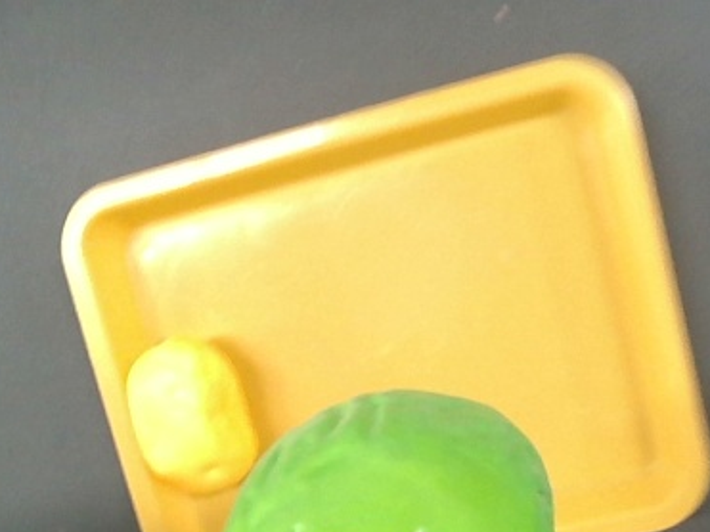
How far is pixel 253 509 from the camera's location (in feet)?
0.404

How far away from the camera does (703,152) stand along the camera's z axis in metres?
0.407

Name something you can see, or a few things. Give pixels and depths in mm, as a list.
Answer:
- tray (611, 257): 412 mm

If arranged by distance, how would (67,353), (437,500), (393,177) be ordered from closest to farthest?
1. (437,500)
2. (393,177)
3. (67,353)

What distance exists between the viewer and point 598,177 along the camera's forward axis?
0.410 metres

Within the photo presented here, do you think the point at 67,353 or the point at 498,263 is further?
the point at 67,353

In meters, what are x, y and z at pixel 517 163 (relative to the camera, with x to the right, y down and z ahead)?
(0.094, -0.058, 0.425)

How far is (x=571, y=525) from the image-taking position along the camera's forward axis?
402mm

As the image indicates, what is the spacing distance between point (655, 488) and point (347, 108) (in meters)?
0.283

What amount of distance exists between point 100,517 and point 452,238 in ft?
0.936

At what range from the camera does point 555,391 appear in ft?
1.387

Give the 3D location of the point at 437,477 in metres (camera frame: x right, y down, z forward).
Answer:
(0.014, 0.035, 0.120)

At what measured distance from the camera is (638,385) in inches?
16.19

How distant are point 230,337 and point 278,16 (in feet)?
0.626

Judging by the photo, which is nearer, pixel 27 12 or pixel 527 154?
pixel 527 154

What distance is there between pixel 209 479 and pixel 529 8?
319 mm

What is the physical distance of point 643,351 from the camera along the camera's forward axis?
1.327 feet

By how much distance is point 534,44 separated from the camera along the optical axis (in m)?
0.423
